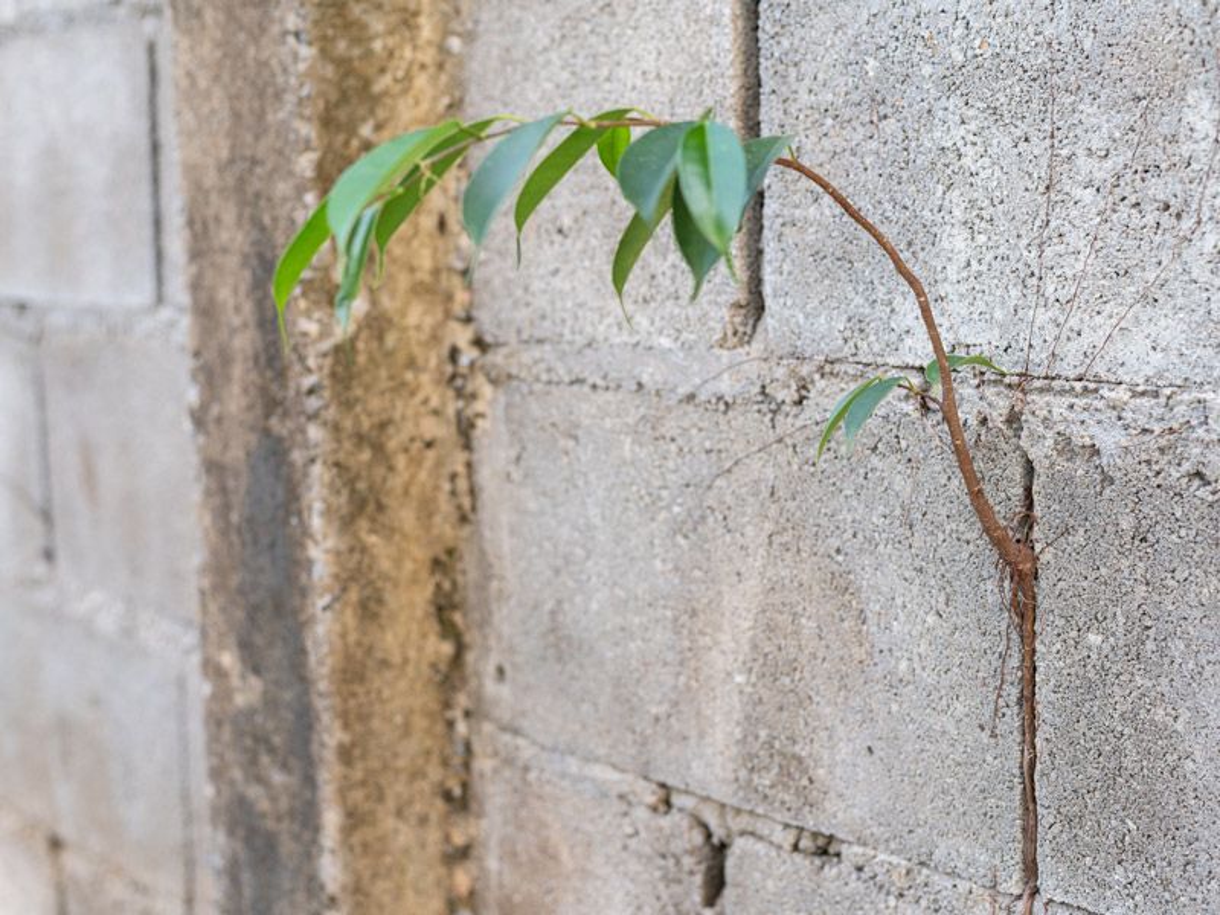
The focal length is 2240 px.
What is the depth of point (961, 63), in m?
0.933
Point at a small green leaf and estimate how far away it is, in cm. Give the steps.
Pixel: (424, 180)
Edge pixels: (374, 237), (488, 118)
Size in pixels = √((488 - 374)² + (237 - 118)²) = 165 px
Real size ≈ 6.1 cm
Distance from the camera = focal length × real size / size in pixels = 2240 × 6.1 / 165 = 82.8 cm
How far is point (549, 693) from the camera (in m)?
1.167
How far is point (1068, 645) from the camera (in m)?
0.934
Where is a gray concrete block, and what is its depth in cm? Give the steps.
Pixel: (754, 609)
Edge pixels: (479, 467), (1014, 746)
Size in pixels = √((1014 - 479)² + (746 - 467)²) = 603 px
Real size ≈ 28.2 cm
Distance from the camera = focal length × real size / size in pixels = 2240 × 28.2 / 603 = 104.8 cm
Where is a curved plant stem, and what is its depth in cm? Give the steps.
Pixel: (984, 511)
Edge pixels: (801, 163), (1033, 908)
Size in pixels = √((1033 - 801)² + (908 - 163)²) = 780 px
Real size ≈ 32.3 cm
Distance from the camera = focal length × real size / size in pixels = 2240 × 32.3 / 780 = 92.8 cm
